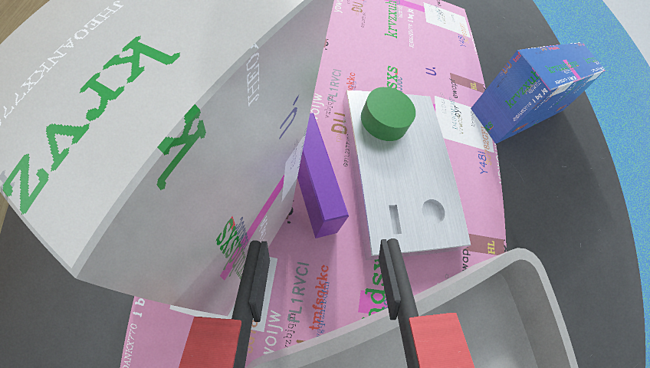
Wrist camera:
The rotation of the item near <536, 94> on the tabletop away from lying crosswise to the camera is 27°.
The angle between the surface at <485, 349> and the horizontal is 0°.
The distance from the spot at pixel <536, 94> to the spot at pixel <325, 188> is 7 in.
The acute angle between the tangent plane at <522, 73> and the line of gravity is 0°.
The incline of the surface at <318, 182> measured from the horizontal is 0°.
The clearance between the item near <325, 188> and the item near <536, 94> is 6 in.
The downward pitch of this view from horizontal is 64°.
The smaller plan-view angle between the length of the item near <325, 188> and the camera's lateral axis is 73°.
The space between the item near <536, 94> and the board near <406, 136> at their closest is 2 in.
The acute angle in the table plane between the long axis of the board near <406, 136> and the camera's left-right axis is 85°.
